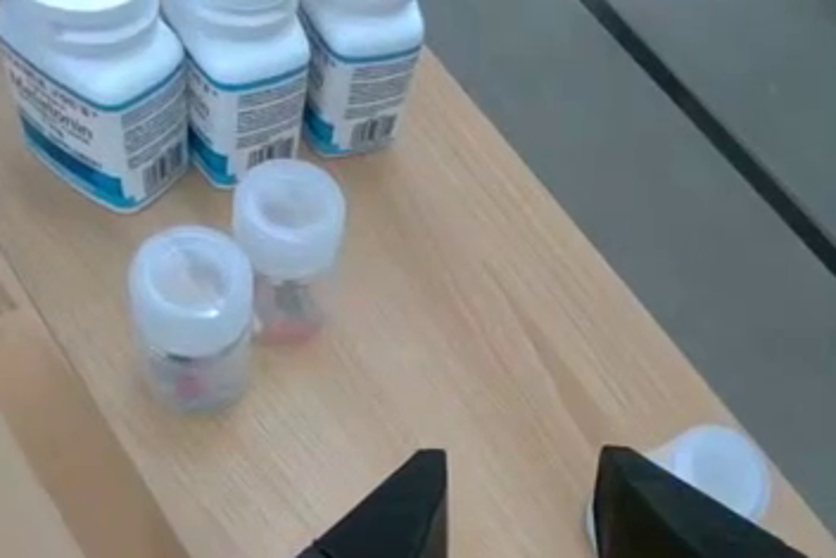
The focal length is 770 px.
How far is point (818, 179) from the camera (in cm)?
194.7
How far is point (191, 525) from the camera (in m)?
0.232
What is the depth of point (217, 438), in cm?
24.6
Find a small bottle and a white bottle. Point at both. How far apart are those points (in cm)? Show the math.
Small bottle: at (286, 205), depth ≈ 22.6 cm
White bottle: at (91, 48), depth ≈ 21.0 cm
Difference in the image plane ≈ 6.5 cm
Depth difference = 22.6 - 21.0 = 1.6 cm
Distance = √(difference in the image plane² + depth difference²) = √(6.5² + 1.6²) = 6.7 cm
